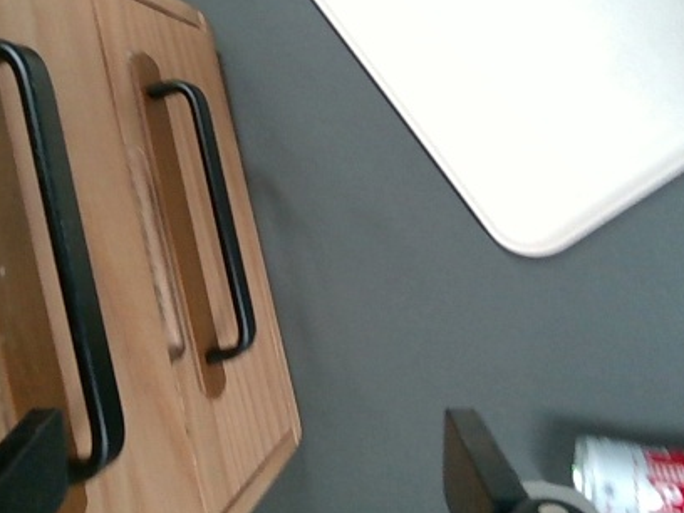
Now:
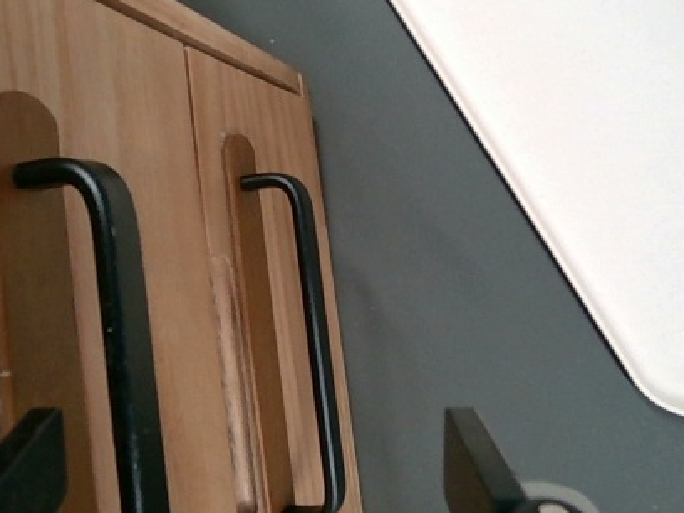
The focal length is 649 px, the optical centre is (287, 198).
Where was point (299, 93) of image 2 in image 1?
[200, 28]
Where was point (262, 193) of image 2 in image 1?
[168, 101]
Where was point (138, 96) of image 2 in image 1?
[51, 15]
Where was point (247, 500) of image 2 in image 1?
[176, 342]
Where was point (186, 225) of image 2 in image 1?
[102, 119]
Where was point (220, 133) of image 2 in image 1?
[126, 52]
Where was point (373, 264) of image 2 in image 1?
[277, 168]
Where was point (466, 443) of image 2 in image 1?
on the gripper
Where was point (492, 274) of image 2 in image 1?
[374, 163]
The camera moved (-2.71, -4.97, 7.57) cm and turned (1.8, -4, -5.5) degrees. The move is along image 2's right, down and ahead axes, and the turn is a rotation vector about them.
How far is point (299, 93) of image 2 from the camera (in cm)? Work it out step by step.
In image 1: (200, 28)
Lens distortion: small
With the camera's turn undone = (200, 28) rotated by (-1.8, 4, 5.5) degrees = (262, 45)
Shift in y = 45 - 93 = -48 px
Pixels from centre = 45 - 198 = -153 px
Depth = (focal length * move down - pixels from centre * move ahead) / shift = (649 * (-4.97) - (-153) * 7.57) / (-48) = (-3225.53 - (-1158.21)) / (-48) = -2067.32 / (-48) = 43.1 cm
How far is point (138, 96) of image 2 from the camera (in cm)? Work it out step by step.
In image 1: (51, 15)
Lens distortion: small
With the camera's turn undone = (51, 15) rotated by (-1.8, 4, 5.5) degrees = (120, 22)
Shift in y = 22 - 96 = -74 px
Pixels from centre = 22 - 198 = -176 px
Depth = (focal length * move down - pixels from centre * move ahead) / shift = (649 * (-4.97) - (-176) * 7.57) / (-74) = (-3225.53 - (-1332.32)) / (-74) = -1893.21 / (-74) = 25.6 cm
